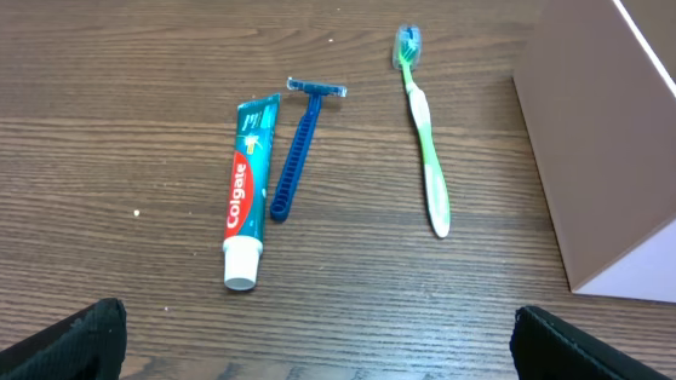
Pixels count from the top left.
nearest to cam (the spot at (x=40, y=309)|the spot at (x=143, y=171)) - the spot at (x=40, y=309)
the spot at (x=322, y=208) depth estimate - 23.9 centimeters
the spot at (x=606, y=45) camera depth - 19.7 centimeters
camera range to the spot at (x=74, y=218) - 23.0 centimeters
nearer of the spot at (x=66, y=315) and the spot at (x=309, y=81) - the spot at (x=66, y=315)
